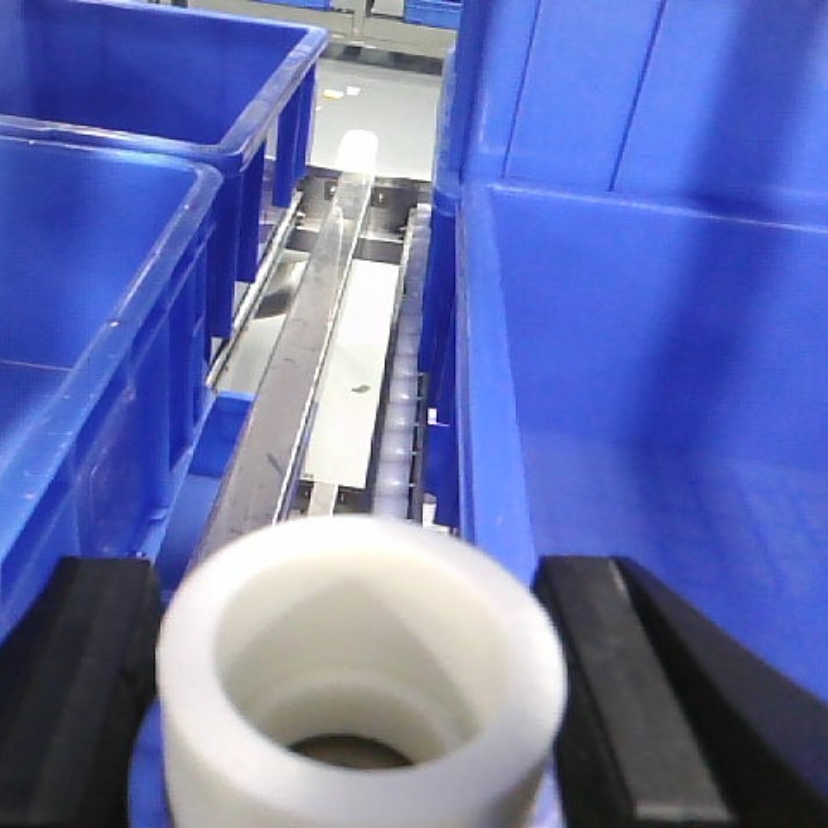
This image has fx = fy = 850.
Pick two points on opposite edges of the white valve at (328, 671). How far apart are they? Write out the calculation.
Real size: about 4.3 cm
Opposite edges: (157, 671), (564, 671)
Size in the image = 564 - 157 = 407 px
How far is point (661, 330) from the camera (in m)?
0.522
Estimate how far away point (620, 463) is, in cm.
55.2
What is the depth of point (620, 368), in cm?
54.0
